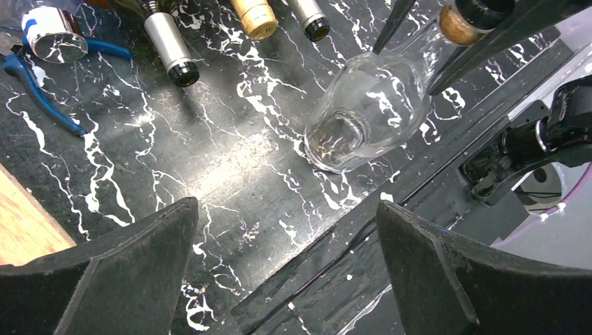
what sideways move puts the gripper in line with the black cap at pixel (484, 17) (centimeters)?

right 10

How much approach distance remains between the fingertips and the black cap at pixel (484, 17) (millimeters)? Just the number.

77

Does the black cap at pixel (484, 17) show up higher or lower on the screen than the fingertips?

higher

